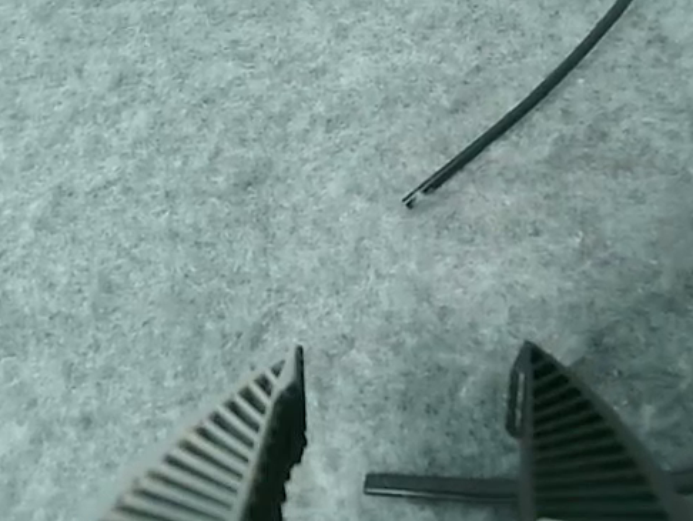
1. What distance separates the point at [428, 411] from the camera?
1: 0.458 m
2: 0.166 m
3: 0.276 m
2
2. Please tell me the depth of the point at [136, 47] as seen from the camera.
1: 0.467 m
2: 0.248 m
2
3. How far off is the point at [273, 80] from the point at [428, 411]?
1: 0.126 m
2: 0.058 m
1
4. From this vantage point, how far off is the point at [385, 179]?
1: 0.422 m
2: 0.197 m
2
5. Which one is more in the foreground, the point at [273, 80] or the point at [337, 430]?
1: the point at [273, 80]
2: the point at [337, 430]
2
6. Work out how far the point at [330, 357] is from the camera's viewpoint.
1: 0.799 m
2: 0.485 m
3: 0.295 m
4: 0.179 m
4
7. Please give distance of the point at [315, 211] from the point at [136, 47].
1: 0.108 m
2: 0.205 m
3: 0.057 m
1
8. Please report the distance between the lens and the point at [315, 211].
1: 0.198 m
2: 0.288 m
1
